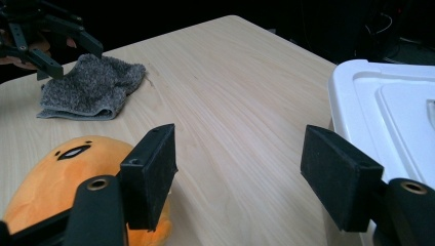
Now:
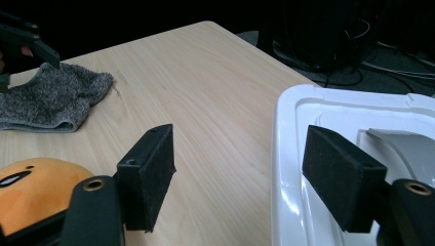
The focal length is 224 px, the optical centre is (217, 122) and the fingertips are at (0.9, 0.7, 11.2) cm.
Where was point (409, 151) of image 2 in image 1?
out of view
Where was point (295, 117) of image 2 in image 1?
[355, 89]
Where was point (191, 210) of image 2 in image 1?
[235, 192]
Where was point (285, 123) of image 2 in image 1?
[346, 94]
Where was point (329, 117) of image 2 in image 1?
[391, 88]
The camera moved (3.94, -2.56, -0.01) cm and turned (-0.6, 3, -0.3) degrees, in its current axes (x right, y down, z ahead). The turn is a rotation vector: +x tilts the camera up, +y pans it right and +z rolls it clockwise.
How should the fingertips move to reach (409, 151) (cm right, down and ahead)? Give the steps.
Match in image 1: out of view, so can't triangulate
Depth by eye ≈ 13.7 cm
Right of the camera ≈ 11.9 cm
Down from the camera ≈ 1.8 cm
From the fingertips = (right, down, depth) - fingertips = (11.9, 1.8, 13.7) - (0.9, 0.7, 11.2) = (11.0, 1.1, 2.5) cm
Is that point where the fingertips would close? no
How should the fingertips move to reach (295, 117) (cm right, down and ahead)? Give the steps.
Match in image 1: (355, 89)
Lens distortion: small
Corrected for the turn = (355, 89) rotated by (0.6, -3, 0.3) degrees = (340, 88)
Disparity in x = 340 - 295 = 45 px
Pixels from centre = 340 - 217 = 123 px
Depth = (focal length * move right - pixels from centre * move ahead) / disparity = (224 * 3.94 - 123 * (-0.01)) / 45 = (882.56 - (-1.23)) / 45 = 883.79 / 45 = 19.6 cm
Right of the camera = (x - centre x) * depth / focal length = (295 - 217) * 19.6 / 224 = 6.8 cm
Down from the camera = (y - centre y) * depth / focal length = (117 - 122) * 19.6 / 224 = -0.4 cm
From the fingertips = (right, down, depth) - fingertips = (6.8, -0.4, 19.6) - (0.9, 0.7, 11.2) = (5.9, -1.1, 8.4) cm
Is that point where the fingertips would close? no
